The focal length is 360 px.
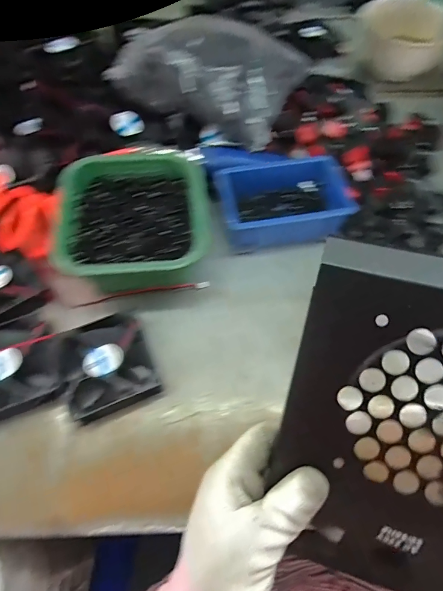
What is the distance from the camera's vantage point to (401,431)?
0.594 ft

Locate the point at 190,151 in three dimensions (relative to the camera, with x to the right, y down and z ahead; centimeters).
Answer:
(-3.9, -18.1, 45.6)

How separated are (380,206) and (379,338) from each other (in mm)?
350

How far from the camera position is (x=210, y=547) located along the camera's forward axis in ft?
0.633

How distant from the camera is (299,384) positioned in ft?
0.637

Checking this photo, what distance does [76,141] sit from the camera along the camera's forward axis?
0.465 metres

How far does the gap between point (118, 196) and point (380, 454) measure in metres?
0.374

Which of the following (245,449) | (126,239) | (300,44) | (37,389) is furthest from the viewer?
(300,44)

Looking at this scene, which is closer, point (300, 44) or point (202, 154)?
point (202, 154)

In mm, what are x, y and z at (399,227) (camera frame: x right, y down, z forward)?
(216, -83, 440)

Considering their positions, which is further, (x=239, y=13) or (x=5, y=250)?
(x=239, y=13)

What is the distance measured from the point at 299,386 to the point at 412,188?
1.343 feet

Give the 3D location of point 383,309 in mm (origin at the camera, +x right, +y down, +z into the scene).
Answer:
(76, 7, 171)

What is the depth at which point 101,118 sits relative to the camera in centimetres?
45.4

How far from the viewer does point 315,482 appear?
19.2 centimetres

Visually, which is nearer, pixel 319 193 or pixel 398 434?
pixel 398 434

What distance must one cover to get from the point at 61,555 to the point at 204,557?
17.46 inches

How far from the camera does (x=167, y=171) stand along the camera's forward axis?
1.461ft

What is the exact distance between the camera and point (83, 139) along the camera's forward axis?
46.5 cm

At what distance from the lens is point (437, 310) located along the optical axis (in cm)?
16.6

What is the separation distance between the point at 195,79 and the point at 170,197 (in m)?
0.142

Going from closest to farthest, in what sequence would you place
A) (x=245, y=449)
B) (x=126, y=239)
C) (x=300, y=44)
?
(x=245, y=449) → (x=126, y=239) → (x=300, y=44)

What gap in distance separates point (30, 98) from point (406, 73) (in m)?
0.603
